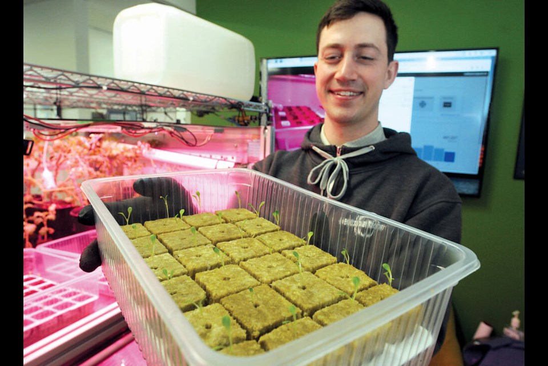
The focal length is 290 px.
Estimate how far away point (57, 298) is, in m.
0.349
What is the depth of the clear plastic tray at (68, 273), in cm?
44.0
